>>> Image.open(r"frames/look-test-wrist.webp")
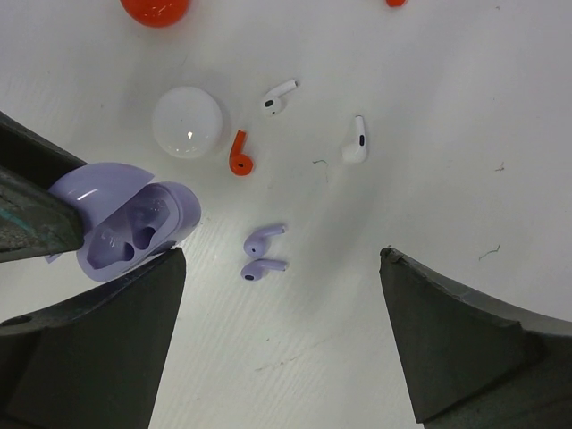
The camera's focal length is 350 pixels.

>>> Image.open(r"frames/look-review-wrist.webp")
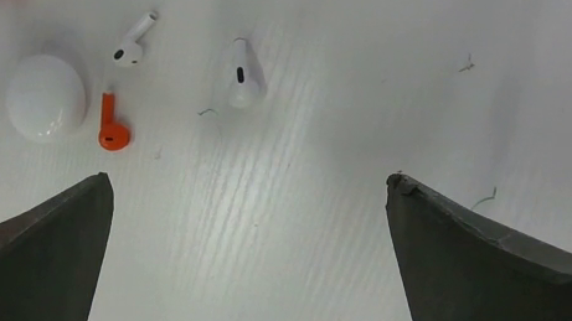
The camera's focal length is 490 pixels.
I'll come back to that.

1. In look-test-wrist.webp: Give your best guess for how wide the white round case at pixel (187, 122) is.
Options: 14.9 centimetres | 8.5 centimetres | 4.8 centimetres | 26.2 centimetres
4.8 centimetres
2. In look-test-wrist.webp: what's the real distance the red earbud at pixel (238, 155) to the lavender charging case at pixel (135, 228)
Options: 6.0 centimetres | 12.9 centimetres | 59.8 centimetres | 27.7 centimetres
12.9 centimetres
